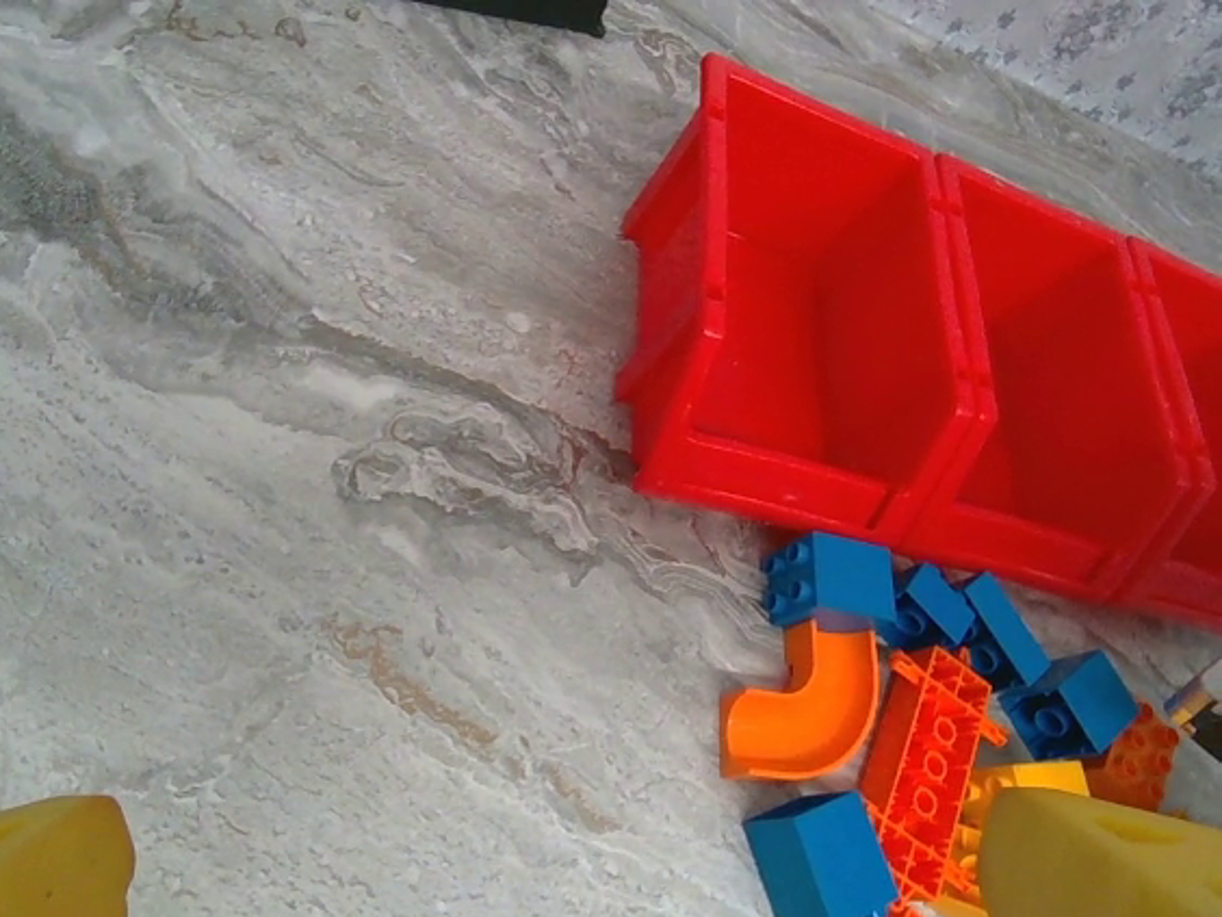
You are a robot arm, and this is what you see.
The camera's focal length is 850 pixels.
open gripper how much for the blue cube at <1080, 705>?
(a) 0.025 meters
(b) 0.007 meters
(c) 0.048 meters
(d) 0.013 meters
c
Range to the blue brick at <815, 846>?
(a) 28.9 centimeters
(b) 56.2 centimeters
a
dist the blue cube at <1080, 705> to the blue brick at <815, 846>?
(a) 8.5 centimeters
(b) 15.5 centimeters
b
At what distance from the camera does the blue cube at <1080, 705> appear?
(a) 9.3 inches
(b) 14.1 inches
b
